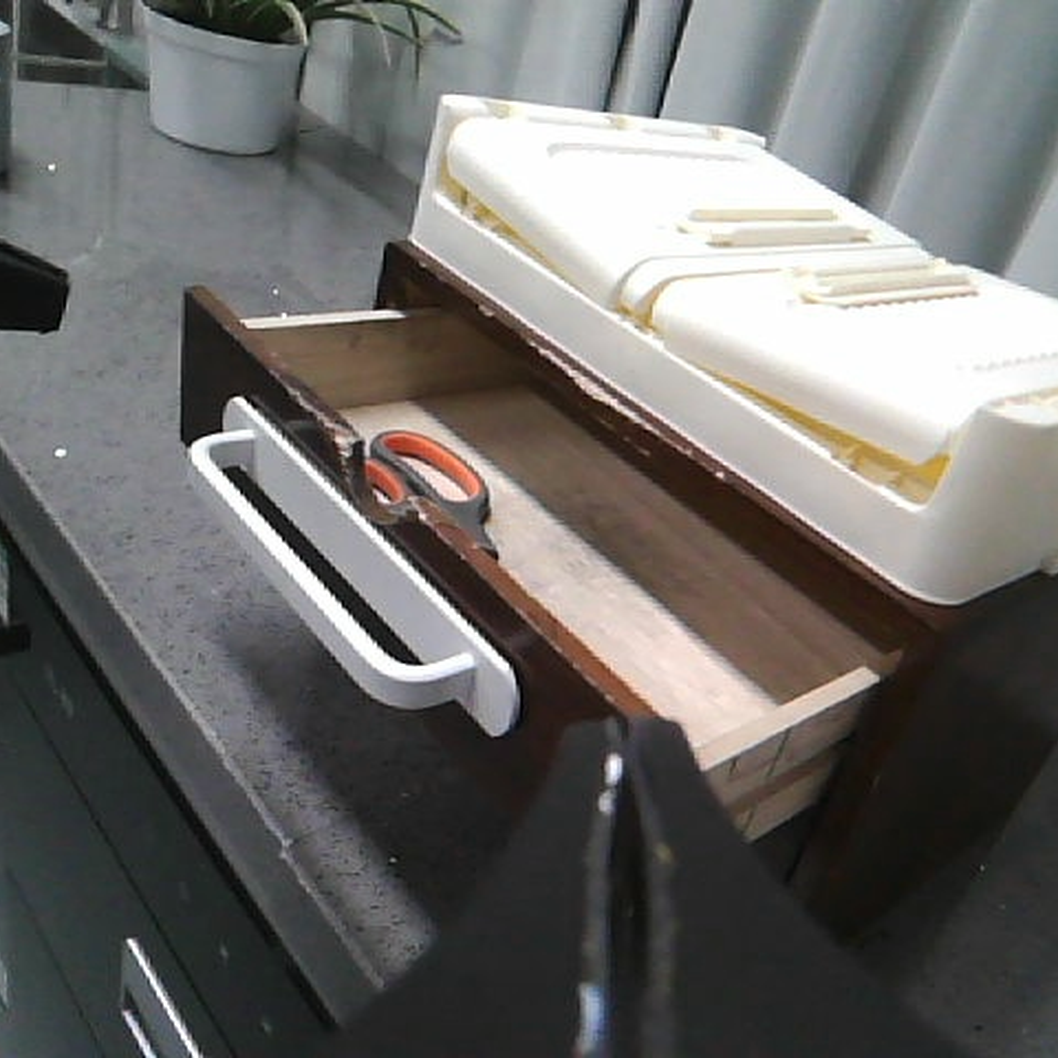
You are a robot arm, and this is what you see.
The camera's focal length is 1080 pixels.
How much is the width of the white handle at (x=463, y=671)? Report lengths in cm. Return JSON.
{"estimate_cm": 3.8}
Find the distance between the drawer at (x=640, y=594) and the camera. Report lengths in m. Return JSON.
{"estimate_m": 0.485}
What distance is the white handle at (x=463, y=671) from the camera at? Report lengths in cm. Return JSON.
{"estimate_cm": 34.7}
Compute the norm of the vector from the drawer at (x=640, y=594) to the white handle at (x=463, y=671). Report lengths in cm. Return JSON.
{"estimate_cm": 15.1}
